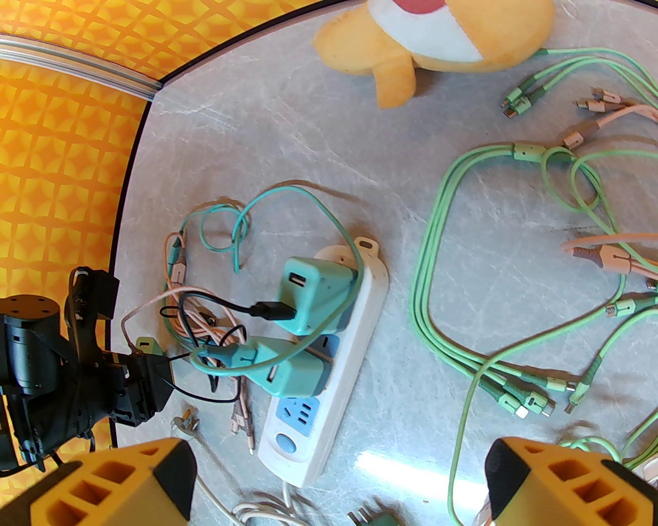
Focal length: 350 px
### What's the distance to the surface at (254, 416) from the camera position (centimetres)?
30.3

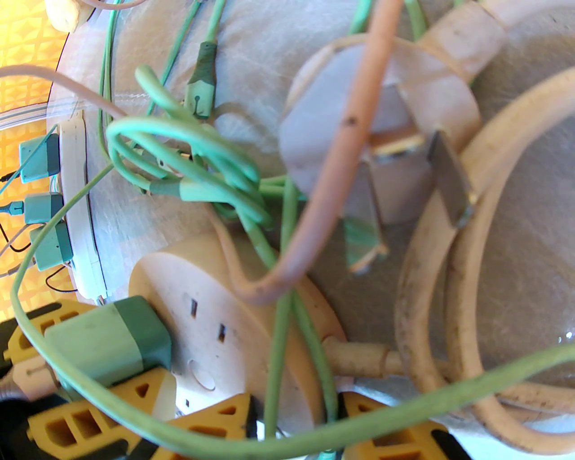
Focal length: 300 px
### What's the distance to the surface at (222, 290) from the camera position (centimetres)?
7.8

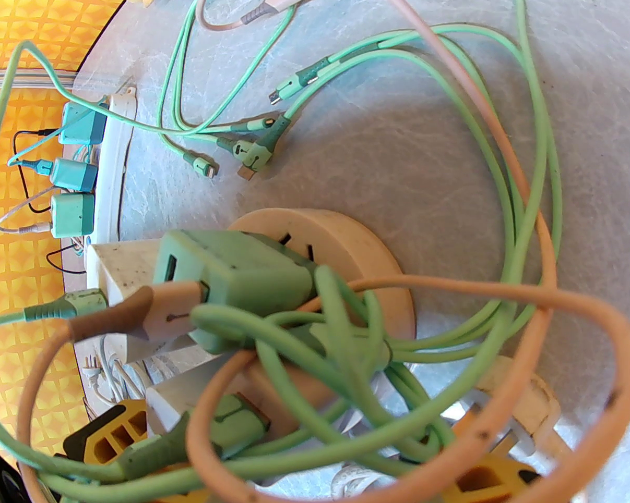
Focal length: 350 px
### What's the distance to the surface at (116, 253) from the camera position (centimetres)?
12.7

